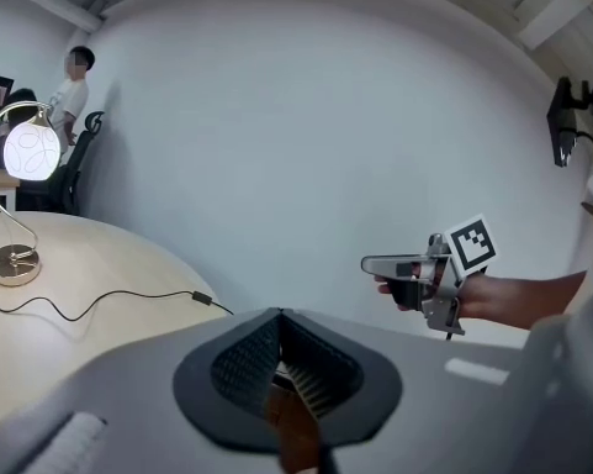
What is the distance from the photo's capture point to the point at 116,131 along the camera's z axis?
0.93 meters

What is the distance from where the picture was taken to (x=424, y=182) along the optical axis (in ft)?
2.47

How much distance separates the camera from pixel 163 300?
424 millimetres

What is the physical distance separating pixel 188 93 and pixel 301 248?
1.15m

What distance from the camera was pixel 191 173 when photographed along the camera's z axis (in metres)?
0.90

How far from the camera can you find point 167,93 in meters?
0.83

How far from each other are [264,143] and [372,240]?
26.98 inches

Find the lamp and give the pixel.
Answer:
[32, 151]

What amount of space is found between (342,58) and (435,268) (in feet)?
3.44

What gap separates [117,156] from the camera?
95.7 centimetres

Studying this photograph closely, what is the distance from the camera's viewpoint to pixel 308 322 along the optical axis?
0.307 ft

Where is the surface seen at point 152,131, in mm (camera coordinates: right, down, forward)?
(-938, -683, 890)

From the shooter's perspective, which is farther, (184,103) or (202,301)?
(184,103)

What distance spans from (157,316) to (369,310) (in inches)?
34.63

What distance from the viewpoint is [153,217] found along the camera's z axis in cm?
98.3

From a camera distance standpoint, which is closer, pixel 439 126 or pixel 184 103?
pixel 439 126

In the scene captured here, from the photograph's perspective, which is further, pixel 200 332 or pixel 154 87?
pixel 154 87

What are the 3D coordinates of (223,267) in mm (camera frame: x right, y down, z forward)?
(-392, 170, 961)
